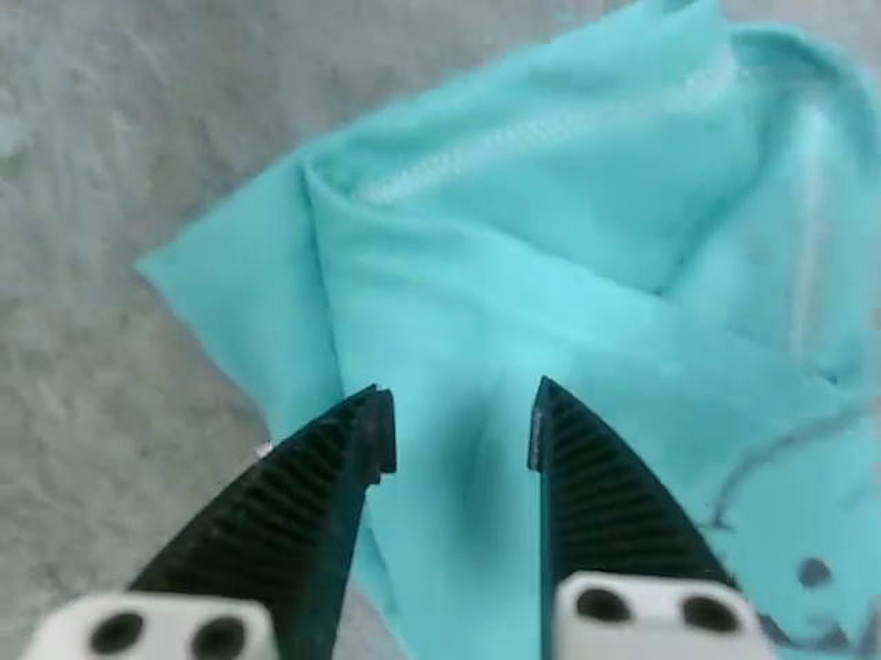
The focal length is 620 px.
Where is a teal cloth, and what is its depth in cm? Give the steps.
Position in the image: (578, 263)
Edges: (196, 330), (867, 330)
Size in pixels = 867 - 196 = 671 px
True size ≈ 15.5 cm
Depth = focal length · true size / size in pixels = 620 · 15.5 / 671 = 14.3 cm
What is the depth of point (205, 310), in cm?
14.3
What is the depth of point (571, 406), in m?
0.126
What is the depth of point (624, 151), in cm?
12.6
